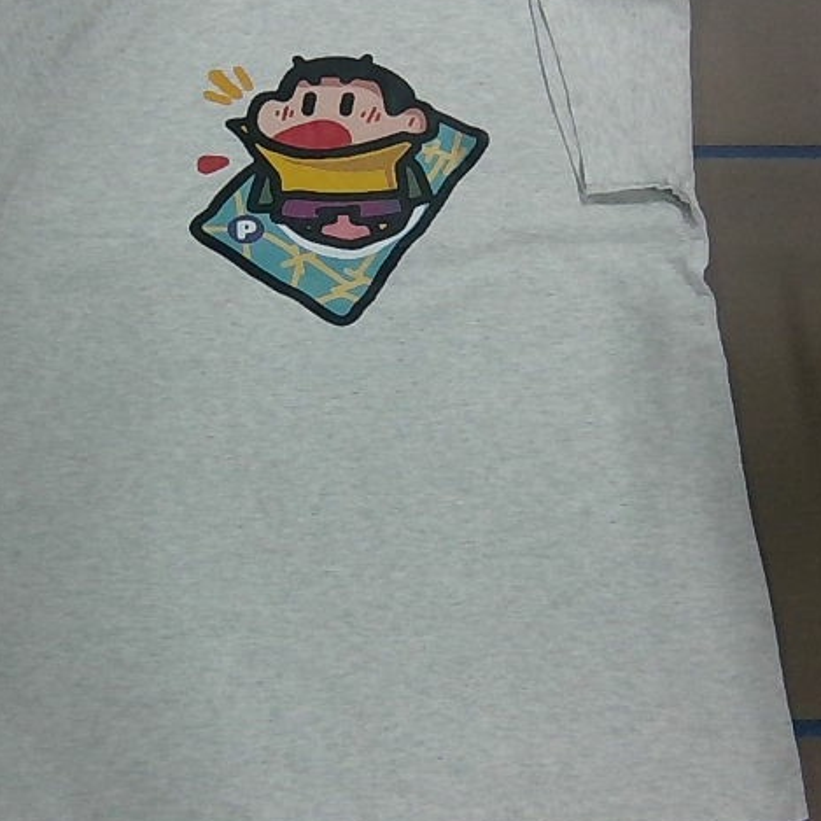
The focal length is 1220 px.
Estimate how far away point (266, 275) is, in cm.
85.7
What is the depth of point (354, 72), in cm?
92.1
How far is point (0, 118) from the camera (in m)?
0.899
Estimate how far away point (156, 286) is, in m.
0.857
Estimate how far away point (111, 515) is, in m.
0.800
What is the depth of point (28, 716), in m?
0.750
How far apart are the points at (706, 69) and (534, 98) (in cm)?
13.5
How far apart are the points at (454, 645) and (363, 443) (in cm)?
14.2
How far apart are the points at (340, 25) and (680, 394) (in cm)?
37.4
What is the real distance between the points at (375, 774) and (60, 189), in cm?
45.5
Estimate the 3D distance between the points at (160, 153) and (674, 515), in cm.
44.2
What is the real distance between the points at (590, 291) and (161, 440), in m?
0.313
